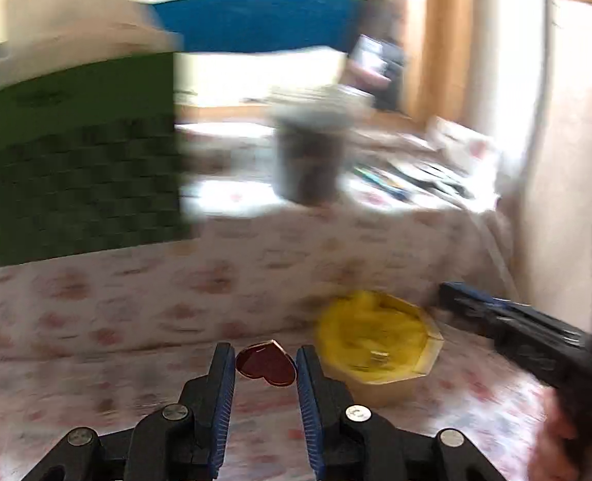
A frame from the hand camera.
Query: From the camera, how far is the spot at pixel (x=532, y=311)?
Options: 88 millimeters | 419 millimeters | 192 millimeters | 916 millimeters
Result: 192 millimeters
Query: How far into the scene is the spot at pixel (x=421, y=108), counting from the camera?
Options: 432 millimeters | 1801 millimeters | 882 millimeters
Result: 432 millimeters
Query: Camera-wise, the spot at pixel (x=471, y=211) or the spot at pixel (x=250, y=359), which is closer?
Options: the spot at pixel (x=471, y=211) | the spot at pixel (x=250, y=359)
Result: the spot at pixel (x=250, y=359)
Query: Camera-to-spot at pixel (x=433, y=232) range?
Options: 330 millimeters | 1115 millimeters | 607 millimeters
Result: 330 millimeters
